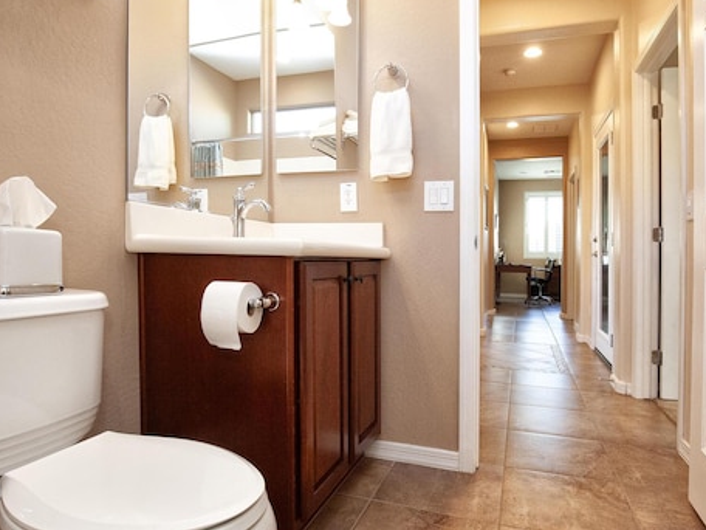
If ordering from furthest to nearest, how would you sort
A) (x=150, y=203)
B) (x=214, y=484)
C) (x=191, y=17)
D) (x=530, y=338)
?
(x=530, y=338) > (x=191, y=17) > (x=150, y=203) > (x=214, y=484)

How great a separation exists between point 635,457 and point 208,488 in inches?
73.0

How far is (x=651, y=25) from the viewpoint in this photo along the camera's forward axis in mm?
2467

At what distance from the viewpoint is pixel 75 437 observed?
97 cm

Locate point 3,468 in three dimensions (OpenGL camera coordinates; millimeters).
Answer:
(-648, -378, -832)

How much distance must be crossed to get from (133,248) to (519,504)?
4.85 feet

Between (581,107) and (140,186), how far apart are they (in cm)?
481

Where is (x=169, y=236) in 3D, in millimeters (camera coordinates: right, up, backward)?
(-554, 86, -1364)

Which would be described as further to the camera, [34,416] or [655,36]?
[655,36]

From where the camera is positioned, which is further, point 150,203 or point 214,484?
point 150,203

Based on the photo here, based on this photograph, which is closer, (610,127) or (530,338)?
(610,127)

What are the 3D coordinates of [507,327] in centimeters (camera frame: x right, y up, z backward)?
(178, -73, -534)

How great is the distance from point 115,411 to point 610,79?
388cm

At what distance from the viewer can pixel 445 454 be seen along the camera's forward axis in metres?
1.79

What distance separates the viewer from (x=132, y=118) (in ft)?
4.41

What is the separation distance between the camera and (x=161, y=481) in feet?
2.54

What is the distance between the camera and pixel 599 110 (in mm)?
3963

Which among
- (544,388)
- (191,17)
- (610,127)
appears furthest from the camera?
(610,127)

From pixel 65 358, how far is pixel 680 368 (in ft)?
7.56

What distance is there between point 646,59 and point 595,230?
73.1 inches

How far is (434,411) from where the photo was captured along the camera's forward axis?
1.81 m

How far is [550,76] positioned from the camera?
15.1 feet

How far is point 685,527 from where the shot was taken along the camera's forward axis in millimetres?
1410
